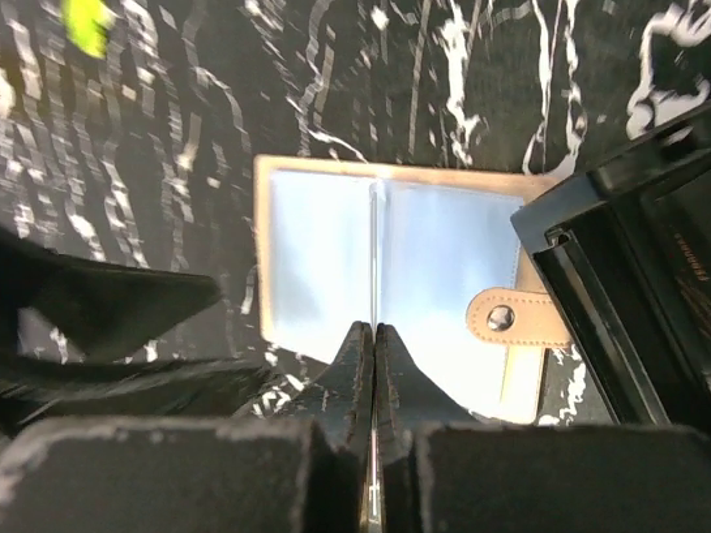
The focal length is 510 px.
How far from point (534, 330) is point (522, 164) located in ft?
0.212

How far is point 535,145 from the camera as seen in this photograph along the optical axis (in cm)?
19.2

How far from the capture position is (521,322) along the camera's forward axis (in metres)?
0.180

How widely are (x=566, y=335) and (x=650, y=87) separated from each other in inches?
3.53

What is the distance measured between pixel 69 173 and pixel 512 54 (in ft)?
1.112

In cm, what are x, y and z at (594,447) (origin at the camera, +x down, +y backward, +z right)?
(1.2, -3.3, 1.6)

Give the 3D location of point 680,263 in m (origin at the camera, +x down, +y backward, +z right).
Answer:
(-0.001, -0.161, 0.107)

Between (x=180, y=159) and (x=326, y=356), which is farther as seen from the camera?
(x=180, y=159)

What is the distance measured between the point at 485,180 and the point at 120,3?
0.842 ft

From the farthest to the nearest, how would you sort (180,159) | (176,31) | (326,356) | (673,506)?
1. (180,159)
2. (176,31)
3. (326,356)
4. (673,506)

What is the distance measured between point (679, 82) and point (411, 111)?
10.0cm

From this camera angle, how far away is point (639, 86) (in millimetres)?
168

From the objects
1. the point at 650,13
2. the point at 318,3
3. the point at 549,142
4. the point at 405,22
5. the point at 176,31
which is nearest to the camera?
the point at 650,13

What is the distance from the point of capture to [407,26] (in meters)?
0.212

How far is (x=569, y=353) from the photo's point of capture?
20.0cm

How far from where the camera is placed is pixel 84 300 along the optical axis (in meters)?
0.258

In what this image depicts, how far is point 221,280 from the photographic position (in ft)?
1.036

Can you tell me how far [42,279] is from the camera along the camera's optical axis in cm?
24.5

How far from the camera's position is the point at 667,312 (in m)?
0.166

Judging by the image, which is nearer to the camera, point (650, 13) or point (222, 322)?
point (650, 13)

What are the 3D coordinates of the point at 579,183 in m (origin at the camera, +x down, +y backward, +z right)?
(-0.020, -0.118, 0.053)

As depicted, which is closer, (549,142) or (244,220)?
(549,142)

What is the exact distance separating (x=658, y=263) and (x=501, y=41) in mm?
100
